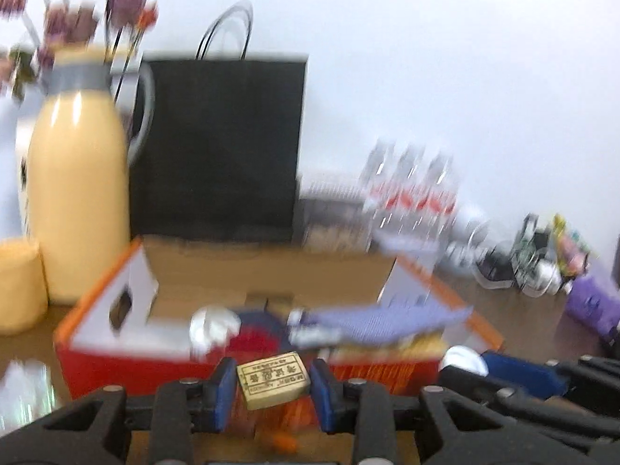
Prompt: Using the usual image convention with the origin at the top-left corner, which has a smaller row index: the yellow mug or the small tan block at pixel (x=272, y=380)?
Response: the yellow mug

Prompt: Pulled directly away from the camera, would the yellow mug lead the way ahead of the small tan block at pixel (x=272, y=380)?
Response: yes

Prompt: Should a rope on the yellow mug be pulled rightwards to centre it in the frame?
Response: yes

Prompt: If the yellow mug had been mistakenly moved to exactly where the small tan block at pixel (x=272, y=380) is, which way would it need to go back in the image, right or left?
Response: left

